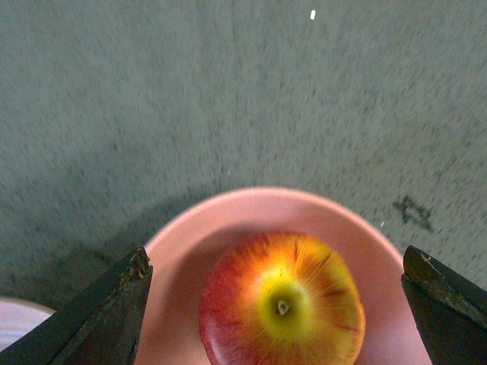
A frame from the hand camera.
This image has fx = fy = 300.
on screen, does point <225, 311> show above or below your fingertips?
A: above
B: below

B

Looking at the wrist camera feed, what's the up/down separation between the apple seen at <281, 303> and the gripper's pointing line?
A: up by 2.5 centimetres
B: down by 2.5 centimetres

B

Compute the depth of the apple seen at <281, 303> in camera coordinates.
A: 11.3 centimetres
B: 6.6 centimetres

A

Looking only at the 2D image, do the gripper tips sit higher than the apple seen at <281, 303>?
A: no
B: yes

B

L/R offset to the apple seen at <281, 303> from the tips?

right by 0.5 centimetres

